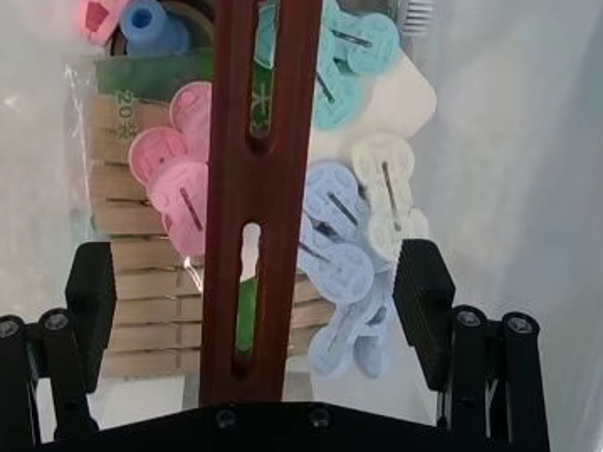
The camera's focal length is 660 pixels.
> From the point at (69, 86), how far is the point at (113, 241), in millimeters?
It comes to 73 millimeters.
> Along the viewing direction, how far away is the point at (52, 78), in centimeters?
Roughly 28.2 centimeters from the viewpoint.
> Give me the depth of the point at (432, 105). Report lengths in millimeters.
Roughly 307 millimeters.
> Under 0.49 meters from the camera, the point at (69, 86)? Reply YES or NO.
YES
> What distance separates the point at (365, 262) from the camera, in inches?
Close to 11.9 inches.
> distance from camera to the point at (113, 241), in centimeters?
About 29.8 centimeters.
